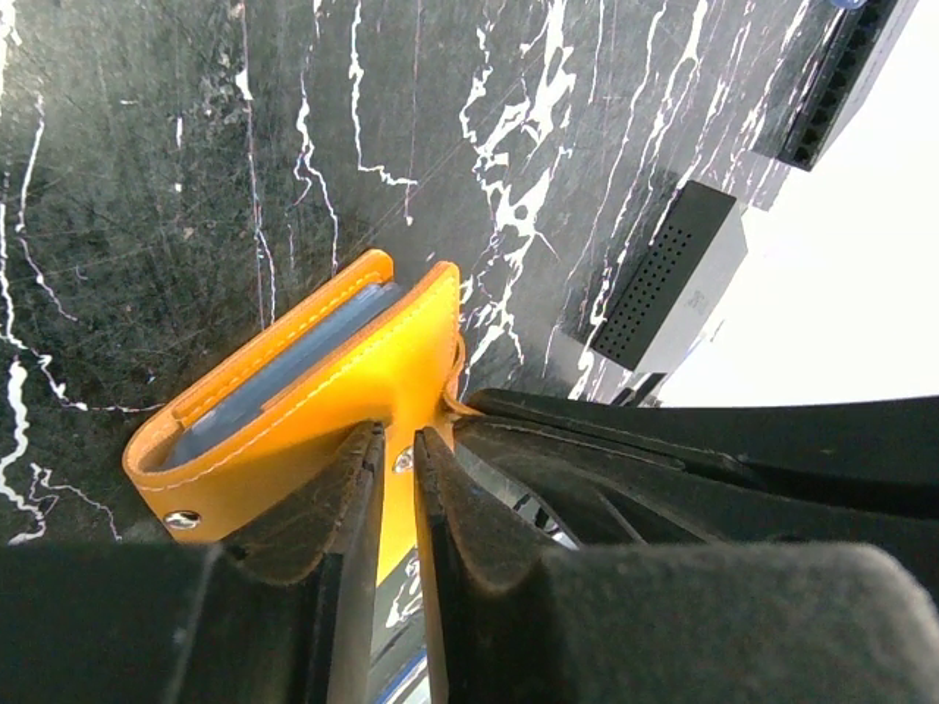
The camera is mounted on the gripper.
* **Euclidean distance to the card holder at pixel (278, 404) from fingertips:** 0.04 m.
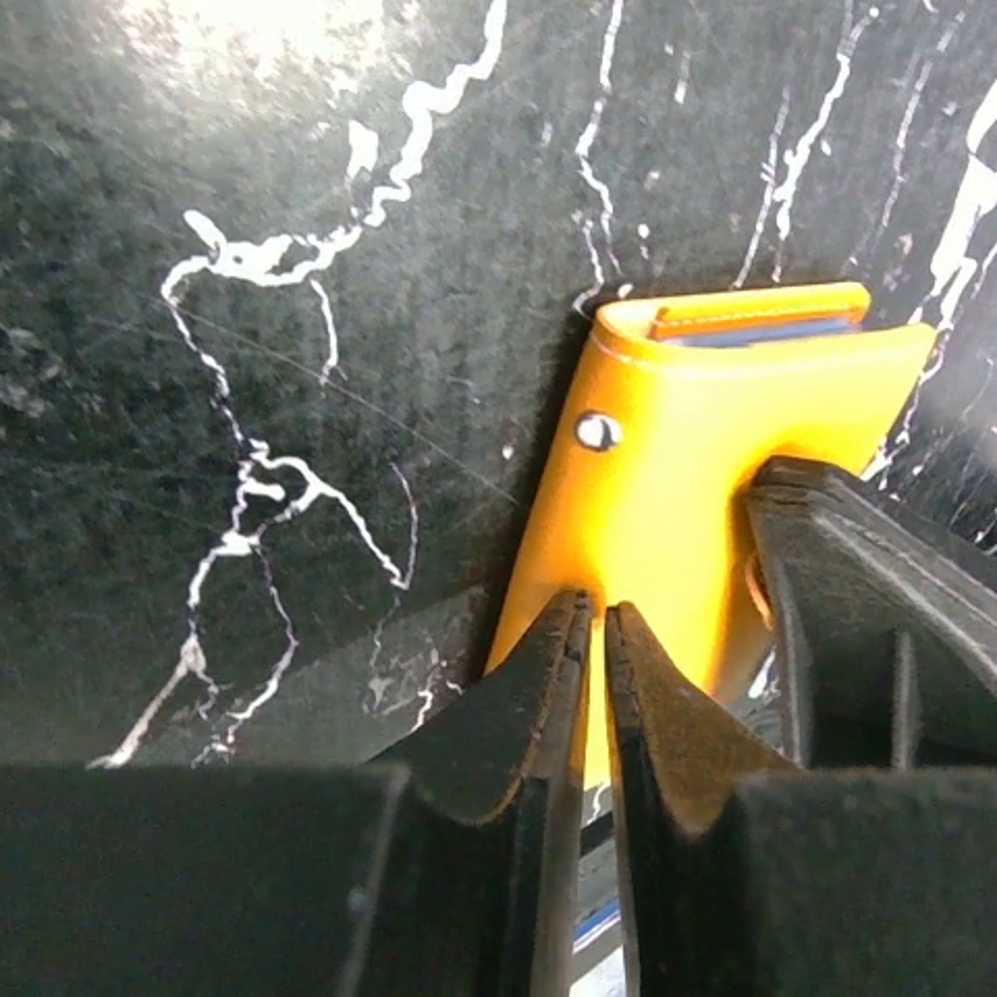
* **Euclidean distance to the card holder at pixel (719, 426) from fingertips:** 0.04 m.
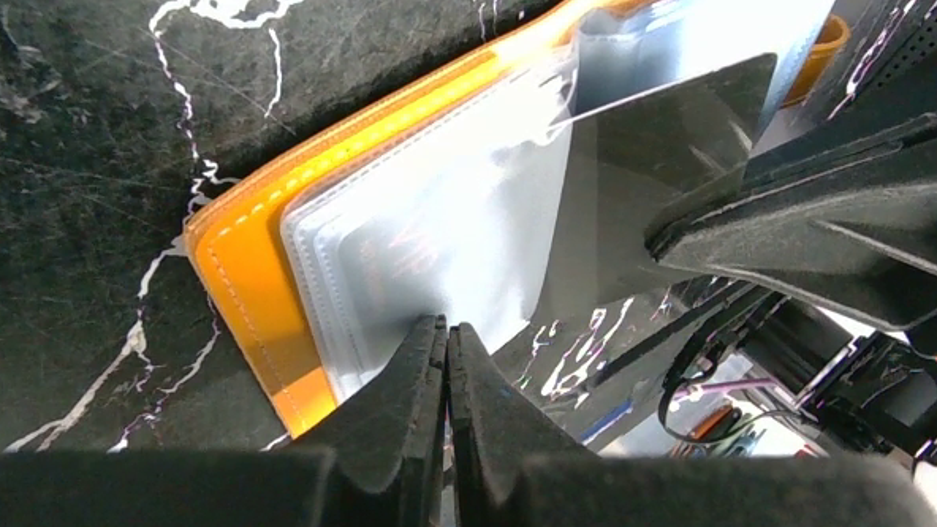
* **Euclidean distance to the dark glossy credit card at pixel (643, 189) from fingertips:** 0.05 m.
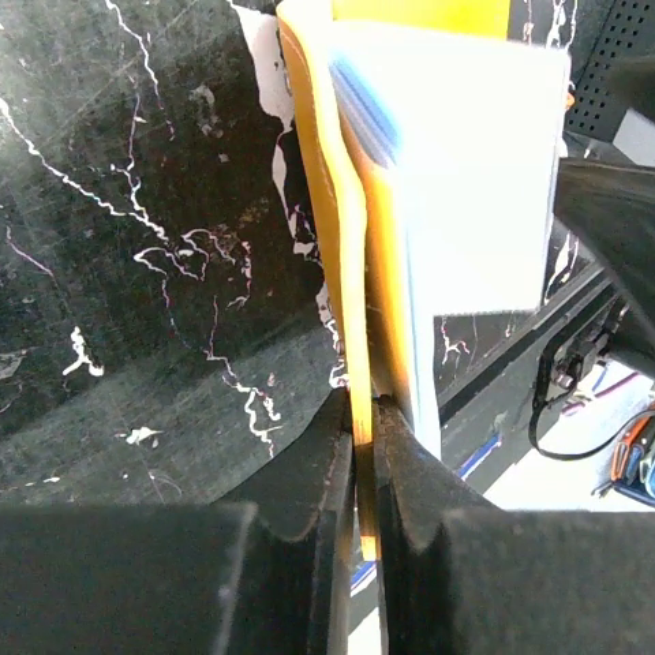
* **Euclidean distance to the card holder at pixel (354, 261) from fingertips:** 0.06 m.
